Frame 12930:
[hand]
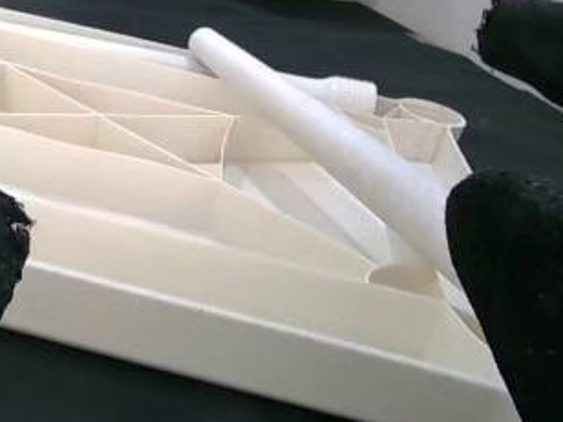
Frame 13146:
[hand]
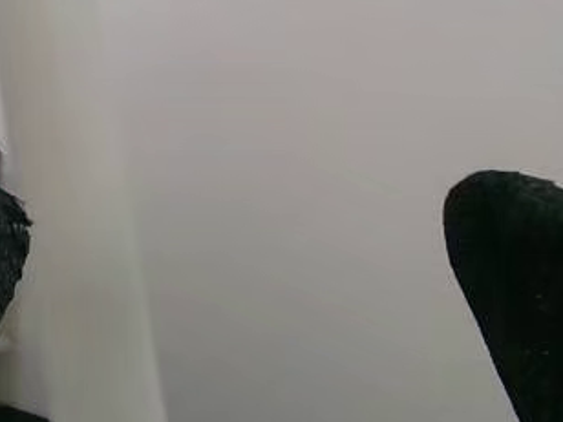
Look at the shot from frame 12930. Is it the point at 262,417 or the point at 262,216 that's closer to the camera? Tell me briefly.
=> The point at 262,417 is the nearer one.
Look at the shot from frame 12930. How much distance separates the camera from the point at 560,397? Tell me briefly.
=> About 85 millimeters.
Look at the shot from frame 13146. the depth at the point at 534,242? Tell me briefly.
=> Close to 88 millimeters.
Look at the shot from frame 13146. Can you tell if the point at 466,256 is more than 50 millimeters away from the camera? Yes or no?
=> yes
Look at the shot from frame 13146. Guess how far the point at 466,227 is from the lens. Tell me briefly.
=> Close to 101 millimeters.
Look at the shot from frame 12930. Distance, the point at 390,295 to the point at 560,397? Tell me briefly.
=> Somewhere around 285 millimeters.
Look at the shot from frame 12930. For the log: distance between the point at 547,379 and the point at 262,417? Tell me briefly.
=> 257 millimeters or so.
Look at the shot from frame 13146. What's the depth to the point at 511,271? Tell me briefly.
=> Around 92 millimeters.
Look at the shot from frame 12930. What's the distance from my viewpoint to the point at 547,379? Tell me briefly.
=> About 88 millimeters from the camera.
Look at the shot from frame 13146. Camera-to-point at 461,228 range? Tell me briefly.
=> Maybe 103 millimeters.
